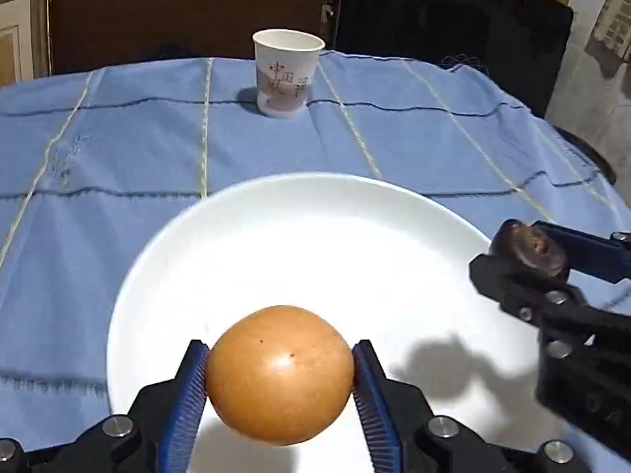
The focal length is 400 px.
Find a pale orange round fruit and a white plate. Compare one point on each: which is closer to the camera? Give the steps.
Pale orange round fruit: pixel (280, 374), depth ≈ 9.6 cm
White plate: pixel (285, 228), depth ≈ 27.2 cm
Compare the depths: 9.6 < 27.2
Closer to the camera: pale orange round fruit
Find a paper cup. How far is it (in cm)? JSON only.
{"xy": [286, 73], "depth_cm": 37.0}
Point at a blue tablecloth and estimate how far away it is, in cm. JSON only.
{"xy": [25, 189], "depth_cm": 30.0}
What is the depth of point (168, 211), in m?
0.297
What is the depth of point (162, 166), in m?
0.337
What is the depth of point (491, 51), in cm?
116.4
